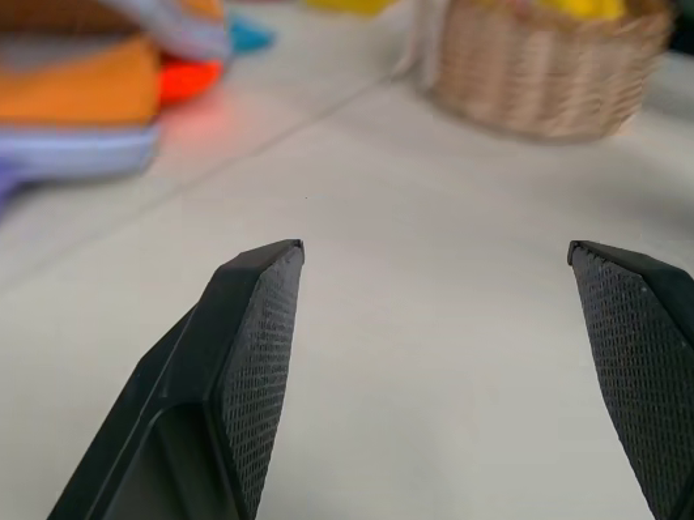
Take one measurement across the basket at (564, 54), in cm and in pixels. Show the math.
Physical span ≈ 17.0 cm
Opposite edges: (441, 29), (651, 73)
Span in the image = √((651 − 441)² + (73 − 29)²) = 215 px
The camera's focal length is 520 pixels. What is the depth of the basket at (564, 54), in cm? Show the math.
Distance from the camera = focal length × physical span ÷ span in the image = 520 × 17.0 ÷ 215 = 41.1 cm
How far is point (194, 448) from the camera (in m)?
0.06
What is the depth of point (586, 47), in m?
0.37
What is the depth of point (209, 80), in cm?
40.0
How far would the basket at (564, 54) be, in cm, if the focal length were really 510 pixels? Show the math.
Distance from the camera = focal length × physical span ÷ span in the image = 510 × 17.0 ÷ 215 = 40.3 cm
